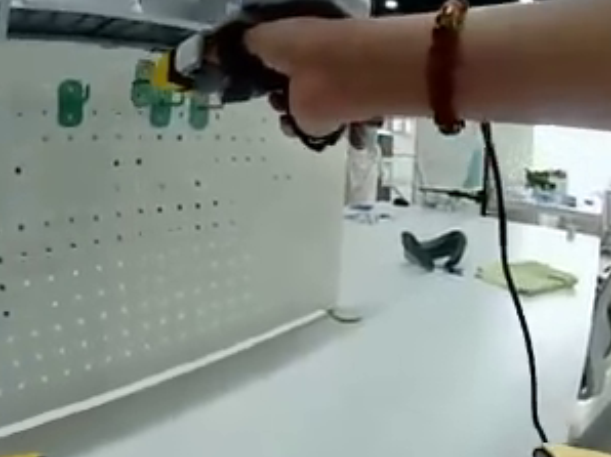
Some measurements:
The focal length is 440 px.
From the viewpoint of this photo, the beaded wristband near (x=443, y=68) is 17 cm away.
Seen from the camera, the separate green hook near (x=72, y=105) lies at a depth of 35 cm.
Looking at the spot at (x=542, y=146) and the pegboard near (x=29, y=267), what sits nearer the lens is the pegboard near (x=29, y=267).
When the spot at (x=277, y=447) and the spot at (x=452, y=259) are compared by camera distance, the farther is the spot at (x=452, y=259).
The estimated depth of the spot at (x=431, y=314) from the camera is 73 cm.
